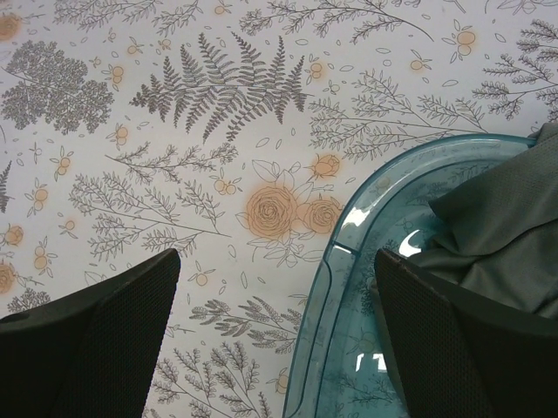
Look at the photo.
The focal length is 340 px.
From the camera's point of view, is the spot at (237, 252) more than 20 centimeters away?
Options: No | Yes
Yes

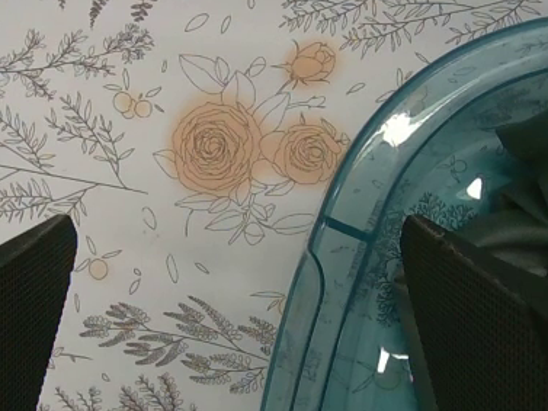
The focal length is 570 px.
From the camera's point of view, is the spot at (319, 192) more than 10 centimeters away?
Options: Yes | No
Yes

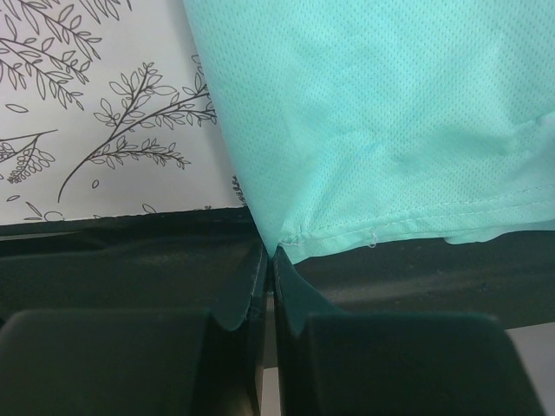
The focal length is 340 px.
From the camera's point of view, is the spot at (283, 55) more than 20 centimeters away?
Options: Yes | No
No

